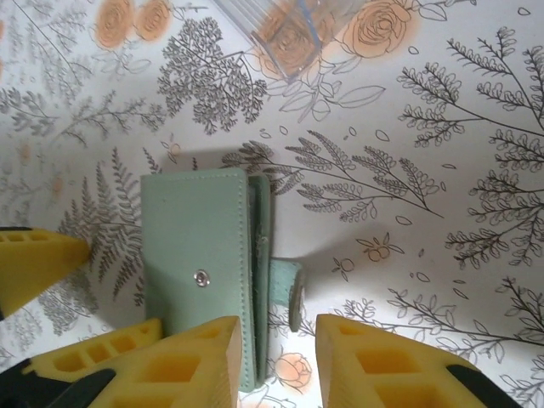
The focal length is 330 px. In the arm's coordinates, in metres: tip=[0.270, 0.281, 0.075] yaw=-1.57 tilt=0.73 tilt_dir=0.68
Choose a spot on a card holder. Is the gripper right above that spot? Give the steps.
Card holder: at (205, 217)
Where the gripper would land: (344, 295)
Offset right in the image ~ -0.062 m
Offset up in the image ~ 0.037 m
Image right, in the arm's axes = (cos(yaw), sin(yaw)) = (cos(-1.57), sin(-1.57)) = (0.001, -1.000)
Image up, in the arm's axes = (-sin(yaw), cos(yaw)) = (1.000, 0.001)
Move = offset right * image right + offset up * image up = -0.062 * (0.001, -1.000) + 0.037 * (1.000, 0.001) = (0.037, 0.062) m
Goal = tip + move = (0.270, 0.281) + (0.037, 0.062) = (0.307, 0.343) m
Distance to move = sqrt(0.037**2 + 0.062**2) = 0.072 m
Lined up (within 0.02 m)? 0.072 >= 0.02, so no
